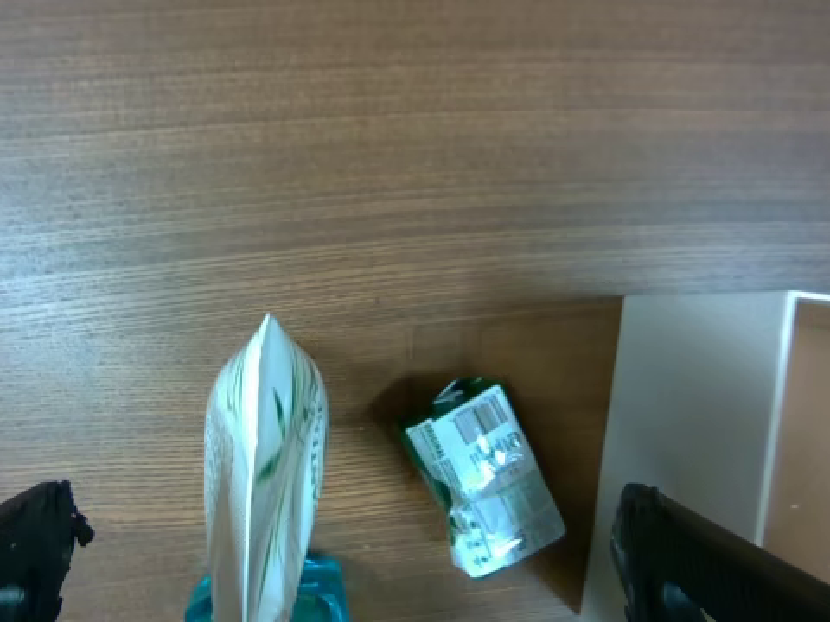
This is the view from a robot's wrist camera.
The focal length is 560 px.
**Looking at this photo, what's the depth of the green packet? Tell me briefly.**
Maybe 27.0 cm.

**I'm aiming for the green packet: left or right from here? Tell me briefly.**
It's right for the green packet.

